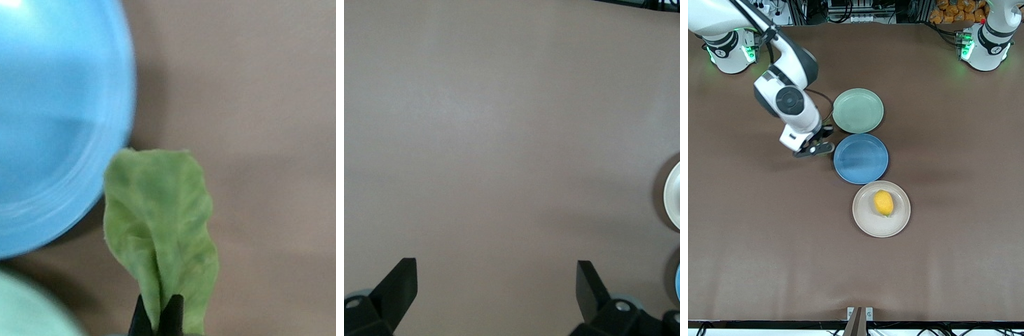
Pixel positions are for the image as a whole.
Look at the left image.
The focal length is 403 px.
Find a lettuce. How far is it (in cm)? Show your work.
Position in the image: (162, 229)
Opposite edges: (161, 150), (161, 311)
Apparent size = 311 − 150 = 161 px
Physical size ≈ 5.8 cm
Depth = focal length × physical size / apparent size = 403 × 5.8 / 161 = 14.5 cm
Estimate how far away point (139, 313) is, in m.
0.143
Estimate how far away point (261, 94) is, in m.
0.212
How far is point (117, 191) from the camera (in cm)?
14.4
